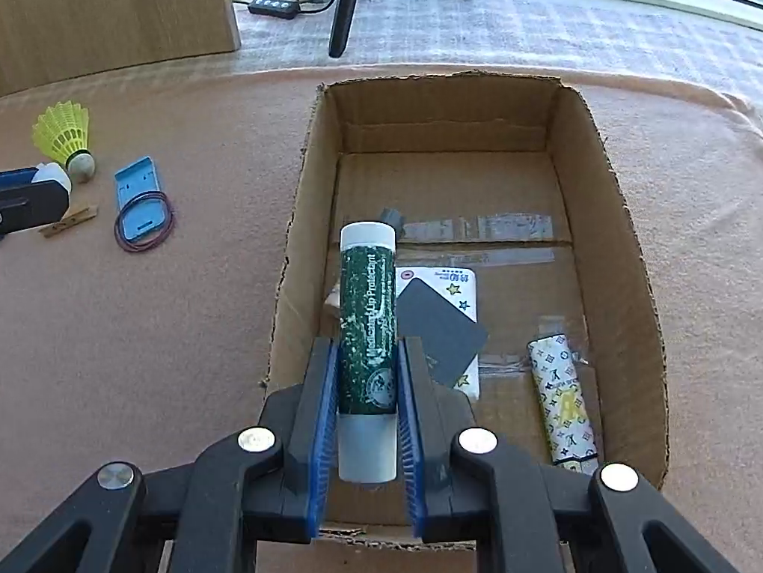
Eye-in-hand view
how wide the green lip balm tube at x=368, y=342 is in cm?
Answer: About 1.4 centimeters.
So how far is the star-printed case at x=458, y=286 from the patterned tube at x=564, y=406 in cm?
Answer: About 8.4 centimeters.
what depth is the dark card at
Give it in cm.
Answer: About 21.7 centimeters.
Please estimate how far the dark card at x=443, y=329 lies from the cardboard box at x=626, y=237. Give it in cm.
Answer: About 10.5 centimeters.
